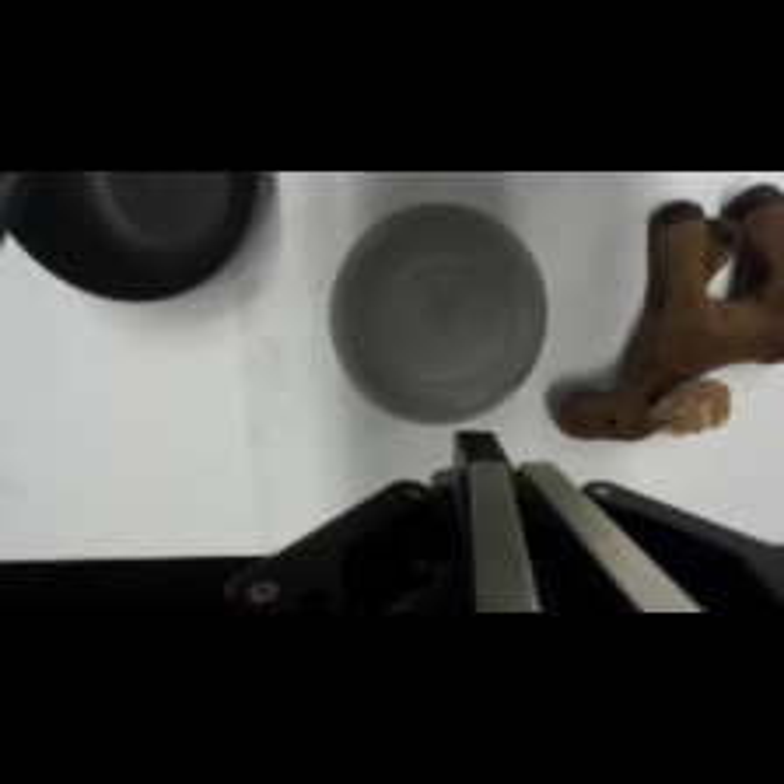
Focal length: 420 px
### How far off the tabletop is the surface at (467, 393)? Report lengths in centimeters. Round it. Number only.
6

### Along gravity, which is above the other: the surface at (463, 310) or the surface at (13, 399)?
surface at (463, 310)

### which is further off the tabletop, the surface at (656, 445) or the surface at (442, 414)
surface at (442, 414)

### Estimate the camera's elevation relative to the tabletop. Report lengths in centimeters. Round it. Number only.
36

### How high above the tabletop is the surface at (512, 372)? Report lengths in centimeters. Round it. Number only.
5

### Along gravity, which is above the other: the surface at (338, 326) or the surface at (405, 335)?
surface at (405, 335)

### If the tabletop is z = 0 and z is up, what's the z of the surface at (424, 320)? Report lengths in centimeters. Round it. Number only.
6

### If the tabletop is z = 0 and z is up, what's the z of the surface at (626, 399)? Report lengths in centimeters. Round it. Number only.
5

